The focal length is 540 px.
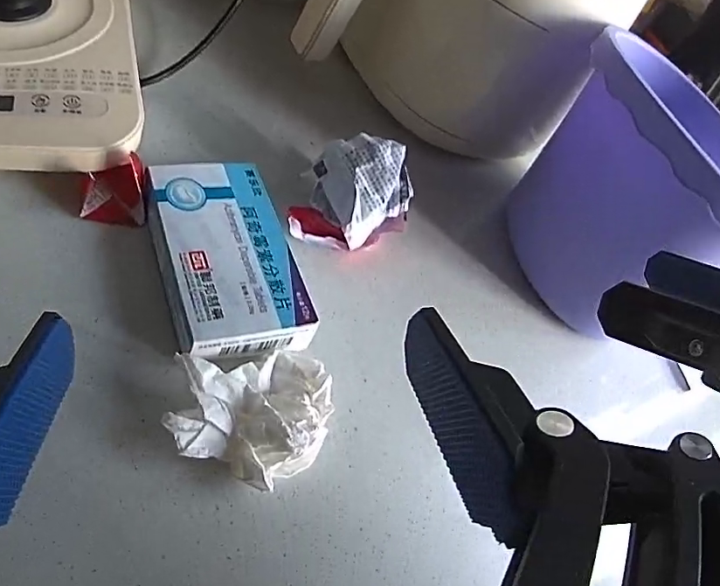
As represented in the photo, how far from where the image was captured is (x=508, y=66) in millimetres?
352

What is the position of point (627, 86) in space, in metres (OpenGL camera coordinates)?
(0.163, 0.107, -0.270)

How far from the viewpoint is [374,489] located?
0.827ft

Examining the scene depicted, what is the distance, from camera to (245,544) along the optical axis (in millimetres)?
210

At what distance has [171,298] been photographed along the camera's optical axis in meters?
0.239

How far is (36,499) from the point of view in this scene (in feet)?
0.574

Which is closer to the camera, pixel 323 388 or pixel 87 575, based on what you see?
pixel 87 575

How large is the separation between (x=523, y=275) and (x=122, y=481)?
0.303 m

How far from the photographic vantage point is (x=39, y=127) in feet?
0.748

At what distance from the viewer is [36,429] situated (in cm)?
8.5

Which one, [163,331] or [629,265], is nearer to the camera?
[163,331]

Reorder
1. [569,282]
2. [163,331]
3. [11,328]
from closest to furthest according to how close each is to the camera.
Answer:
[11,328]
[163,331]
[569,282]

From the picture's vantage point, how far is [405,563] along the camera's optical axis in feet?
0.781

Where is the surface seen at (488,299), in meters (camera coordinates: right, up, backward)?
(0.087, -0.007, -0.359)

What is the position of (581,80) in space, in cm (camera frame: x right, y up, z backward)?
(18.6, 15.6, -38.3)

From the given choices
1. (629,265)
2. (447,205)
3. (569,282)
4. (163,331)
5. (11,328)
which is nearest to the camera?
(11,328)

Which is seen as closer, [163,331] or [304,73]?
[163,331]

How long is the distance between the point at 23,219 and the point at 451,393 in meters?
0.231

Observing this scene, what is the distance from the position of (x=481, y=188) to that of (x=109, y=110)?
0.292 meters

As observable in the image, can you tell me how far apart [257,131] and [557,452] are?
0.312m

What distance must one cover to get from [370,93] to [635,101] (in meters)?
0.234

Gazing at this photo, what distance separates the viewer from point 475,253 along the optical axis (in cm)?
37.9

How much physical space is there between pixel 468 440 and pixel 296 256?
224 millimetres
